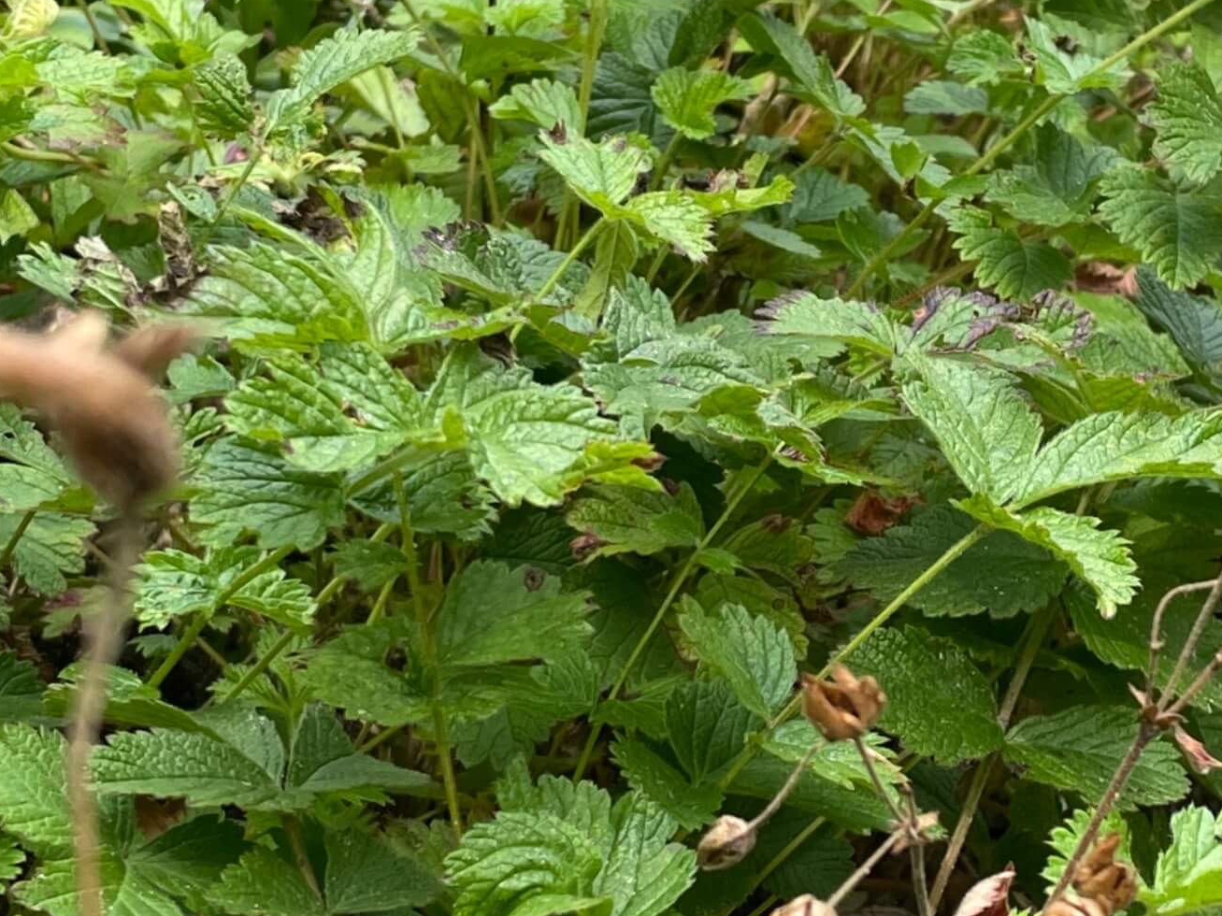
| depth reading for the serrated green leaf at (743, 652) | 17.4 inches |
